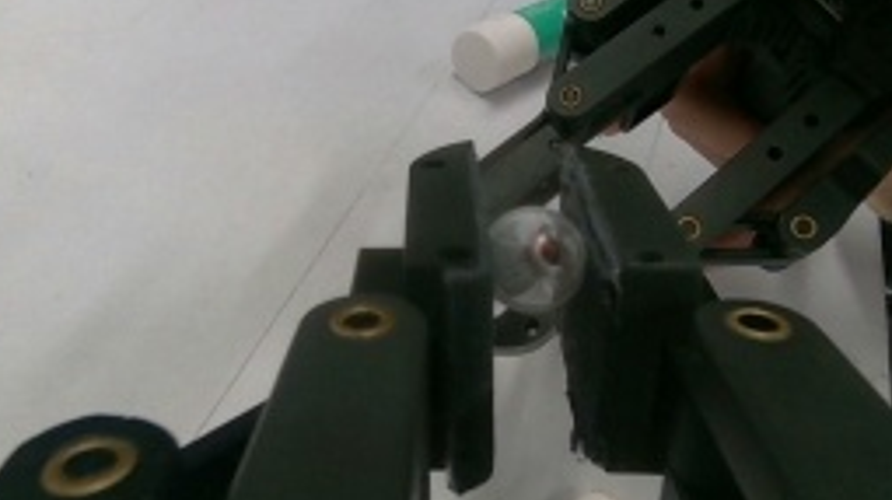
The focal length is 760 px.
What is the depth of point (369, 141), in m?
0.278
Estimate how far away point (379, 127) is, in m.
0.284
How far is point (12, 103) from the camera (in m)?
0.243
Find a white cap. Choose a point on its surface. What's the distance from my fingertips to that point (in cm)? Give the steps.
Where the fingertips would meet: at (498, 250), depth: about 10.8 cm
White cap: at (494, 54), depth: about 29.5 cm
Forward = object depth - fingertip depth = 29.5 - 10.8 = 18.7 cm
Right of the fingertips: about 0.7 cm
Down from the fingertips: about -8.5 cm
Straight-line distance = sqrt(forward^2 + right^2 + down^2) = sqrt(18.7^2 + 0.7^2 + (-8.5)^2) = 20.6 cm
